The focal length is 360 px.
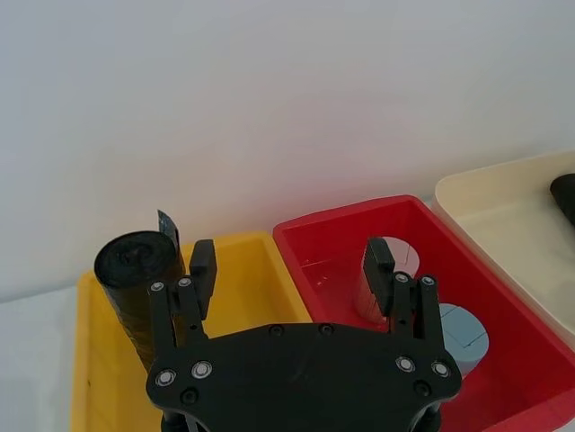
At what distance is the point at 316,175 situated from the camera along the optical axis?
0.441 m

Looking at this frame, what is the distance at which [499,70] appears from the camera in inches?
17.29

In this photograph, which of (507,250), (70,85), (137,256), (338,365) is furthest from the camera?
(507,250)

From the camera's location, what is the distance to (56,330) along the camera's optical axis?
0.382 m

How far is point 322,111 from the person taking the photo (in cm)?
38.7

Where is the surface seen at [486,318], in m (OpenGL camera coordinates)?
(0.202, -0.102, -0.355)

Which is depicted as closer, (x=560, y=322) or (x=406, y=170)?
(x=560, y=322)

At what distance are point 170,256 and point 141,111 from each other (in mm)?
172

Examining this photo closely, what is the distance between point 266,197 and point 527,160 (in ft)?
1.231

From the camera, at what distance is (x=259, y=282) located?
16.18 inches

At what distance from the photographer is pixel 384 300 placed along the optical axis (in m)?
0.151

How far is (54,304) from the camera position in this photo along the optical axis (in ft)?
1.332

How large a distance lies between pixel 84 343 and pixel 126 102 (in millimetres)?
210

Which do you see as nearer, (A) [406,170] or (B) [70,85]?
(B) [70,85]

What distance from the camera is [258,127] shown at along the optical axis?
1.222ft

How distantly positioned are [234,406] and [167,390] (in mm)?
20

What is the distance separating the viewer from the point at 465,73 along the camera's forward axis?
1.392ft

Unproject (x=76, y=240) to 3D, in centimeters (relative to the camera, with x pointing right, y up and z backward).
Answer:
(-23.2, -2.6, -38.8)

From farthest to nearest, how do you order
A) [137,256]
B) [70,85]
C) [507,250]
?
[507,250] → [70,85] → [137,256]

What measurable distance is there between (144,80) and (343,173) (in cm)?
25.5

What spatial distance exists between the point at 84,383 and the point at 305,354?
240 mm

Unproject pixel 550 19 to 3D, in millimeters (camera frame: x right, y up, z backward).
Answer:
(315, 236, -419)

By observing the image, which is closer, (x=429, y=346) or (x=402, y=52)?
(x=429, y=346)
